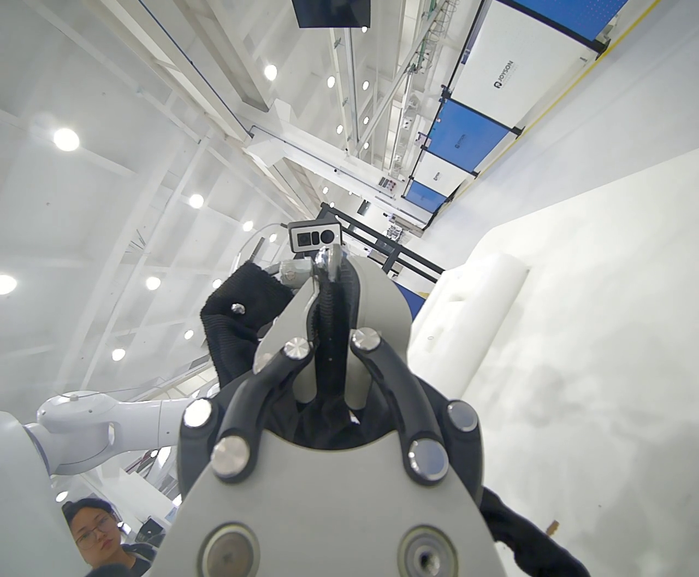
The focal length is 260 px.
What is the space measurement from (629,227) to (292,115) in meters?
4.704

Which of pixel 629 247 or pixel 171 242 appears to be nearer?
pixel 629 247

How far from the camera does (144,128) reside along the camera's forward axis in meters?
3.103

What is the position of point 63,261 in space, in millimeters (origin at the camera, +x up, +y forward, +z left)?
(127, 2770, 3228)

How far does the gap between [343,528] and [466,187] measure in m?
4.341

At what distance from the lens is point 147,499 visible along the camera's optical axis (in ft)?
10.395

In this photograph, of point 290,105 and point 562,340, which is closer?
point 562,340

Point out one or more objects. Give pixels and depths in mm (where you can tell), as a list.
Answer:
- lock (296, 268)
- table (574, 327): 217 mm
- strap (241, 313)

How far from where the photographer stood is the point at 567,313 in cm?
23.5

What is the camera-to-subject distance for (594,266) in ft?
0.758

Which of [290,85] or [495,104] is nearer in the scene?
[495,104]

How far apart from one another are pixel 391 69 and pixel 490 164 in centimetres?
335.0

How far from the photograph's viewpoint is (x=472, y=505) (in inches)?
1.95

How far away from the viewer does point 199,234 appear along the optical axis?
4325 mm

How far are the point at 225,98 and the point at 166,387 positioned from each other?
4.887 metres

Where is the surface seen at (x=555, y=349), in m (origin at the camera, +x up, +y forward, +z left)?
(-0.068, 0.224, -0.188)

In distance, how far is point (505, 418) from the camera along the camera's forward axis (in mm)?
231

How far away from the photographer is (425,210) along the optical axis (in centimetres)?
420.3
